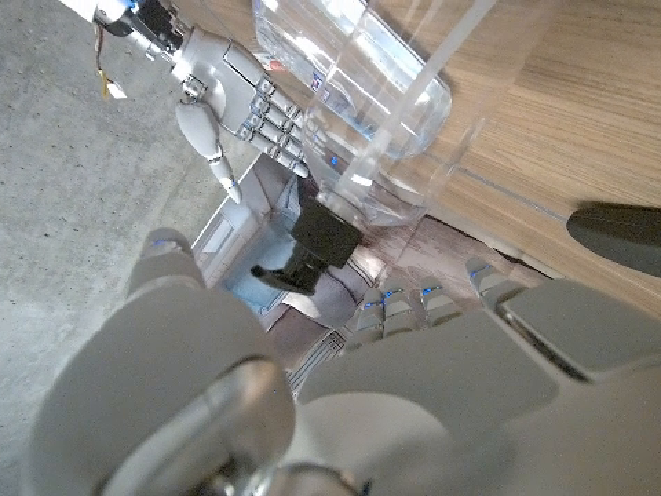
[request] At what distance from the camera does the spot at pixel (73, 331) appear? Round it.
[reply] about 91 cm
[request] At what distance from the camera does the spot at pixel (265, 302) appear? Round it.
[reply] about 83 cm
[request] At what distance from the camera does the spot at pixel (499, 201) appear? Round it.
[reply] about 47 cm
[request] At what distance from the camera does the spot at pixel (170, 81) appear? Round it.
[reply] about 77 cm
